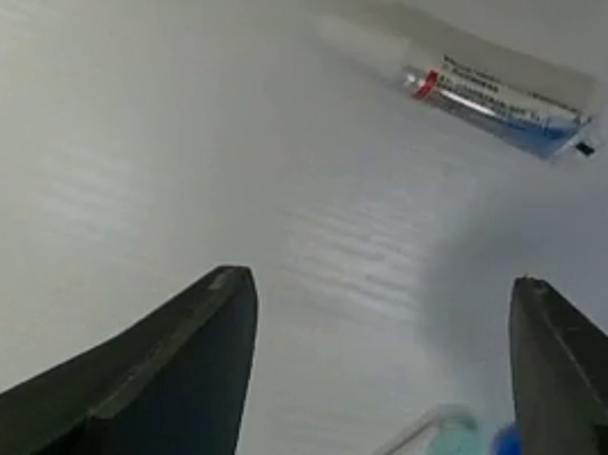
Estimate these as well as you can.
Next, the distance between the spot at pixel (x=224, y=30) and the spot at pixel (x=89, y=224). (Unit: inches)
2.2 inches.
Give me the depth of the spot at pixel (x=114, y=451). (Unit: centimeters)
8.6 centimeters.
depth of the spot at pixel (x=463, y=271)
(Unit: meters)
0.227 meters.
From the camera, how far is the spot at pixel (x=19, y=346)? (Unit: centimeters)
22.6 centimeters.
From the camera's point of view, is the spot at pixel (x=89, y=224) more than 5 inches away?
Yep.
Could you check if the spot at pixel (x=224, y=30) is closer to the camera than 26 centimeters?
Yep.
